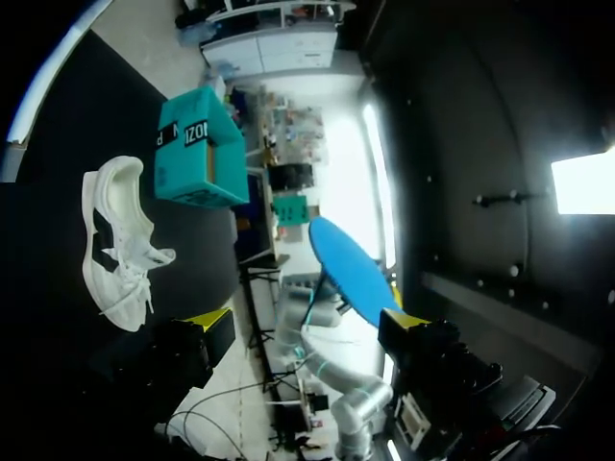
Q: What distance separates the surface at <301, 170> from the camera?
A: 2741 mm
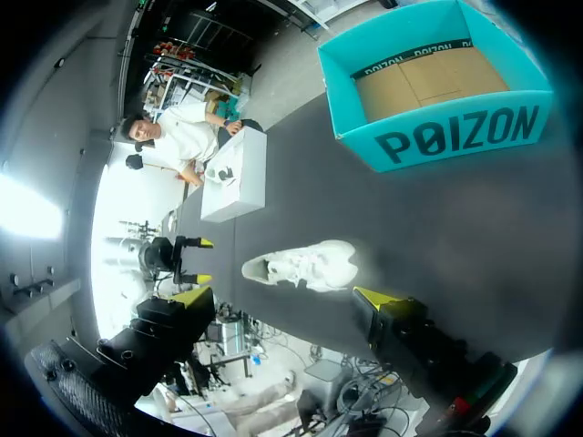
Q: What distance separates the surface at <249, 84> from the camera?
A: 2800 mm
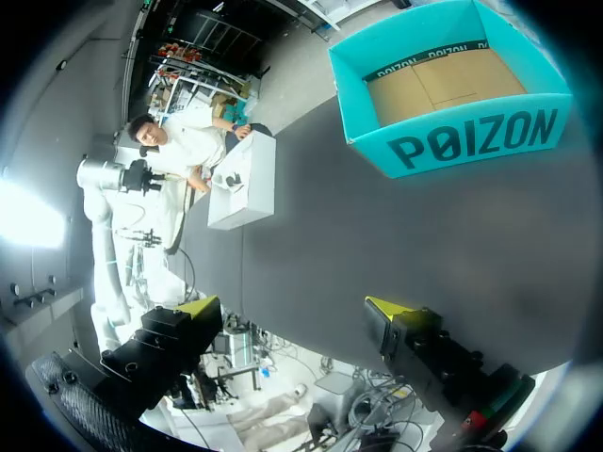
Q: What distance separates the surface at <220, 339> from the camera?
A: 1757 mm
